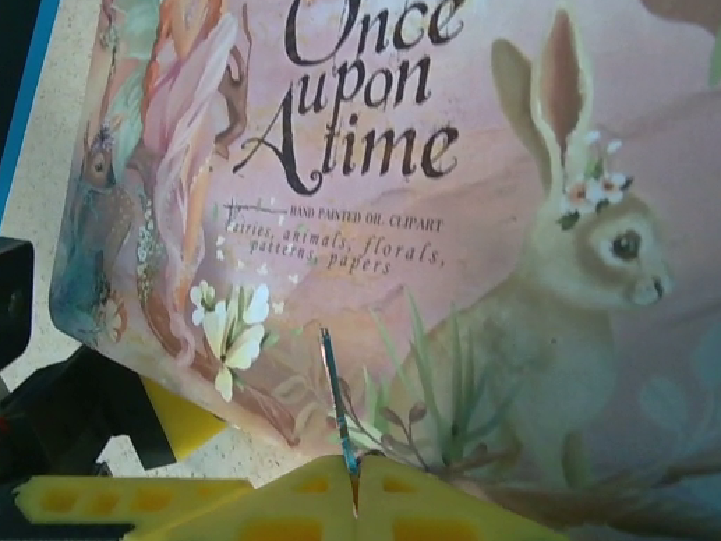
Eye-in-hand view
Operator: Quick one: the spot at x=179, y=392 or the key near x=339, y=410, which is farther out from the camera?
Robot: The spot at x=179, y=392.
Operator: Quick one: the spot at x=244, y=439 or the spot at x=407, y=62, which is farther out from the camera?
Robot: The spot at x=244, y=439.
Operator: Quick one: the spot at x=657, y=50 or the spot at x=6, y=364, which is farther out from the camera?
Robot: The spot at x=6, y=364.
